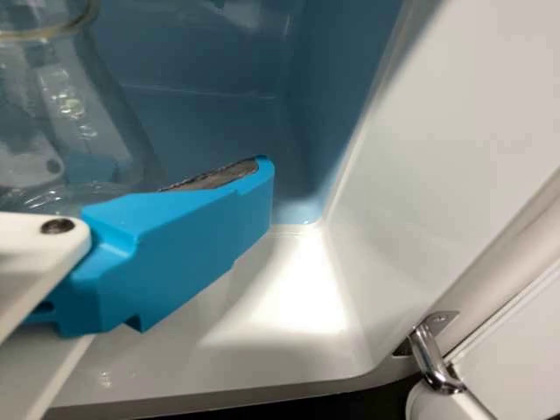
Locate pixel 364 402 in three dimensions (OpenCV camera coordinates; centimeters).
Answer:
(4.1, 9.0, 18.0)

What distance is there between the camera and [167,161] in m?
0.219

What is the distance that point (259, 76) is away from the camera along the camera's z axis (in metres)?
0.273

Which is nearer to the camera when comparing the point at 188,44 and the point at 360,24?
the point at 360,24

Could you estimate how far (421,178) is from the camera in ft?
0.426

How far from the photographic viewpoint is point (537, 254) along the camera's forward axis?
0.101m

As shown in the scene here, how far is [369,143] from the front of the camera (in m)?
0.162

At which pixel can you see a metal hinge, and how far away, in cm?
[433,351], 13.6 cm

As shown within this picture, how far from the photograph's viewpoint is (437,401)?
142 mm

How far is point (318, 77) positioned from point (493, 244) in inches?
5.84

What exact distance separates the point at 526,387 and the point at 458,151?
0.235 feet

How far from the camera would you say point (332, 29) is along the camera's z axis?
7.91 inches

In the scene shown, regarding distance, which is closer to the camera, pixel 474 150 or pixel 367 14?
pixel 474 150

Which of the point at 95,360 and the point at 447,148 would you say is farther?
the point at 95,360

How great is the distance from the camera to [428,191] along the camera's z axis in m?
0.126

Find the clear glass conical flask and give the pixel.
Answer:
(52, 115)

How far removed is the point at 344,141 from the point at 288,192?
0.049 m

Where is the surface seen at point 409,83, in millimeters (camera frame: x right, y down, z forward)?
(47, -45, 136)
